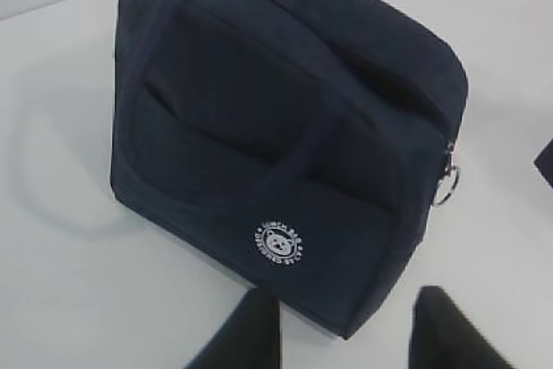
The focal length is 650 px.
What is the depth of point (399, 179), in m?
0.333
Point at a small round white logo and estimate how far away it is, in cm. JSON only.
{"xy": [280, 242], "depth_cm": 39.9}
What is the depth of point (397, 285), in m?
0.490
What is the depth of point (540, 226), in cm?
55.3
